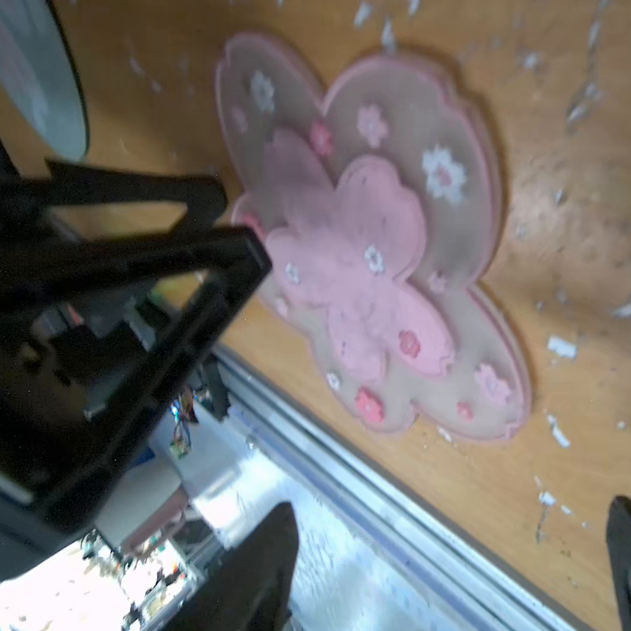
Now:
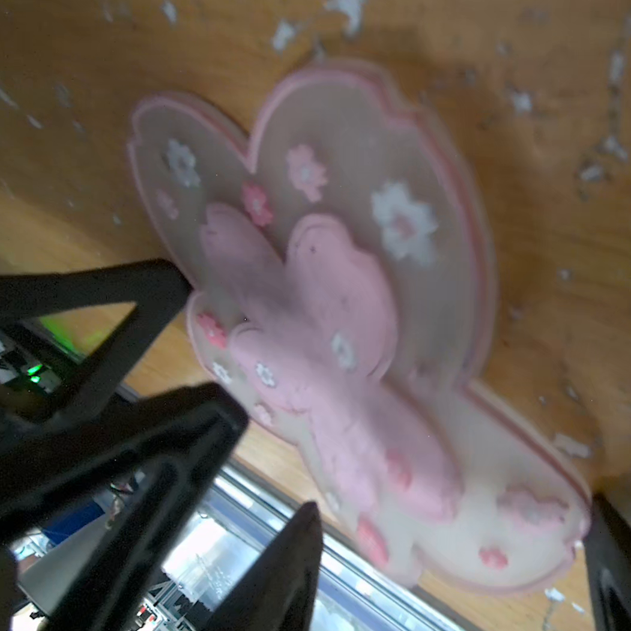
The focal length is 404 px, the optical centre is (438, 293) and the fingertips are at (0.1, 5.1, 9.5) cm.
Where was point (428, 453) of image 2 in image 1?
[436, 332]
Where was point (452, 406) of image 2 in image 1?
[457, 300]
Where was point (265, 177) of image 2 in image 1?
[333, 121]
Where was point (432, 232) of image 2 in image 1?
[463, 183]
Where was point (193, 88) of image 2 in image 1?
[284, 34]
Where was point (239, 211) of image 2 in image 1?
[303, 139]
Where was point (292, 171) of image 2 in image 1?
[360, 121]
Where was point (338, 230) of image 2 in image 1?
[389, 170]
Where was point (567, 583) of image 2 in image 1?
[557, 485]
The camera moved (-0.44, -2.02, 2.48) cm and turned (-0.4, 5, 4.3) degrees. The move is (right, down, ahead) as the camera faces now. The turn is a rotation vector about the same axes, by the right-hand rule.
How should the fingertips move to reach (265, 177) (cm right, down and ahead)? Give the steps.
Same point in image 1: (333, 121)
Lens distortion: small, but non-square pixels can throw off triangulation
Depth ≈ 9.3 cm
Right of the camera ≈ -4.0 cm
Down from the camera ≈ -2.5 cm
Offset = (right, down, depth) − fingertips = (-4.0, -2.5, 9.3) − (0.1, 5.1, 9.5) = (-4.1, -7.6, -0.2) cm
Would the fingertips close on that exact spot? no
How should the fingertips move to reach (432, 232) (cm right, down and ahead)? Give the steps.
Same point in image 1: (463, 183)
Lens distortion: small, but non-square pixels can throw off triangulation
Depth ≈ 7.7 cm
Right of the camera = (x − centre x) × depth / focal length = (432 − 438) × 7.7 / 404 = -0.1 cm
Down from the camera = (y − centre y) × depth / focal length = (232 − 293) × 7.7 / 404 = -1.2 cm
Offset = (right, down, depth) − fingertips = (-0.1, -1.2, 7.7) − (0.1, 5.1, 9.5) = (-0.2, -6.3, -1.8) cm
Would the fingertips close on that exact spot? no
